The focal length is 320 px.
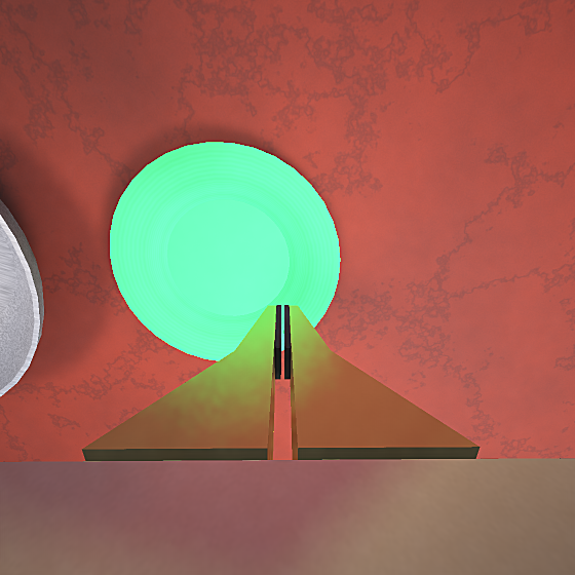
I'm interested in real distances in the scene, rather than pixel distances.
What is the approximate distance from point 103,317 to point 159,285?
0.186 feet

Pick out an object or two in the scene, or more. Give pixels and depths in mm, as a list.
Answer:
- plate [221, 245]: 209 mm

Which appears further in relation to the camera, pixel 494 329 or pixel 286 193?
pixel 494 329

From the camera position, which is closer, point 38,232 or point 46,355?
point 38,232

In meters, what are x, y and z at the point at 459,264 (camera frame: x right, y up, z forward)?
(0.117, 0.016, 0.219)

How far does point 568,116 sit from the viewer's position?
0.18 m

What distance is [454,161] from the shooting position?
0.19 metres

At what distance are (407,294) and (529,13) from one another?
16.4 centimetres

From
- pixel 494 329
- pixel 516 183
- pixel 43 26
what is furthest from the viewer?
pixel 494 329

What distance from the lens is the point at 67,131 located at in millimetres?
187

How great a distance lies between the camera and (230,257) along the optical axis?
8.35 inches

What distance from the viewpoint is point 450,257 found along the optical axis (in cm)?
21.7

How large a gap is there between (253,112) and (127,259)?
11.7cm

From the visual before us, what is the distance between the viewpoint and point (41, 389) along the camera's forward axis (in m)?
0.26

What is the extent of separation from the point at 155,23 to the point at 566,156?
246 mm

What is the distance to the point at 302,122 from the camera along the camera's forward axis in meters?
0.19

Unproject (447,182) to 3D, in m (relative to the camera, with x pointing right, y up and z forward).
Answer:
(0.099, 0.065, 0.199)

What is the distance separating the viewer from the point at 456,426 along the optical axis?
0.901 ft
